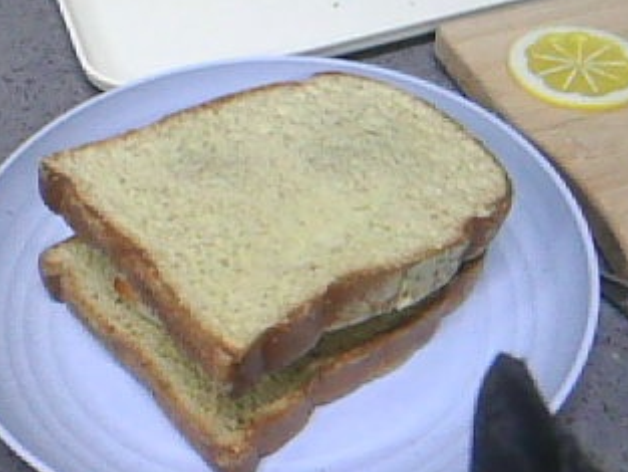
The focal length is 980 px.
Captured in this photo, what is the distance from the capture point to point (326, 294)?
296 millimetres

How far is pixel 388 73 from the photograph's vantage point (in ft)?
1.363

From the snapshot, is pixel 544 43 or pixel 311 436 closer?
pixel 311 436

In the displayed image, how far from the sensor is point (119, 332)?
1.081 ft

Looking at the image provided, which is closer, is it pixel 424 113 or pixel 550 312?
pixel 550 312

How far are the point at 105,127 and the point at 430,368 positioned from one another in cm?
16.7

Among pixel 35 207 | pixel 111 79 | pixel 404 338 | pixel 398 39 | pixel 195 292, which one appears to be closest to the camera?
pixel 195 292

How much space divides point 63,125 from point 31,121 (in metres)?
0.057

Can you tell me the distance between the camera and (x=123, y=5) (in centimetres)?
50.7

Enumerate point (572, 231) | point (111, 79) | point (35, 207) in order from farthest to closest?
point (111, 79), point (35, 207), point (572, 231)

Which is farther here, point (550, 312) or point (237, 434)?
point (550, 312)

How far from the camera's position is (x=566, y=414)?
0.336m

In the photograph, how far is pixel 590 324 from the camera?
32.5 cm

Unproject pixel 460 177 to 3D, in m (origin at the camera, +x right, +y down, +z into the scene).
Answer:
(0.050, -0.020, 0.346)

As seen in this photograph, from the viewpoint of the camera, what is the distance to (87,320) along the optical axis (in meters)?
0.345

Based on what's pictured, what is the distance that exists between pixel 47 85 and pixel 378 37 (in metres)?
0.159

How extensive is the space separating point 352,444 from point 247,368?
6.3cm

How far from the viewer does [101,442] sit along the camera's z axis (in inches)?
12.56

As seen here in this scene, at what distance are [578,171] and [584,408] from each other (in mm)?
103

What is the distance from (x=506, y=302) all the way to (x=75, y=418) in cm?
15.8

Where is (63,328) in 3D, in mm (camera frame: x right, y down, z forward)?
(-92, 34, 354)

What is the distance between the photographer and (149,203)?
0.317m

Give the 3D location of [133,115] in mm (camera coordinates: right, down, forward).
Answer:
(-76, -51, 411)
